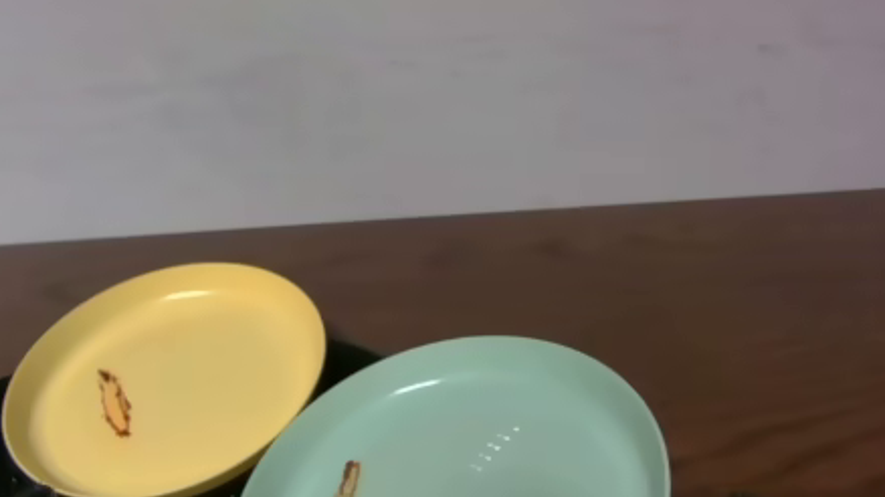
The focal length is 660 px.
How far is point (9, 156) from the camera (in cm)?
58.3
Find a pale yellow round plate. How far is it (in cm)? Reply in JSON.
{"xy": [164, 382], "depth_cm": 39.1}
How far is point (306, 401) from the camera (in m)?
0.33
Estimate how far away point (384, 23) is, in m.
0.51
